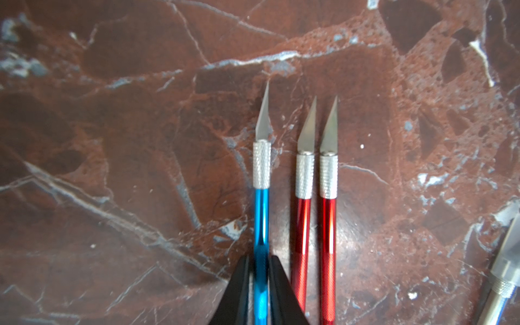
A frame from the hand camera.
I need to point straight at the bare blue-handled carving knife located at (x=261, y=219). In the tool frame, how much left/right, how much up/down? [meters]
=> right by 0.001 m / up by 0.023 m
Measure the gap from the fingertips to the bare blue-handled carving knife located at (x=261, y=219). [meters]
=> 0.024 m
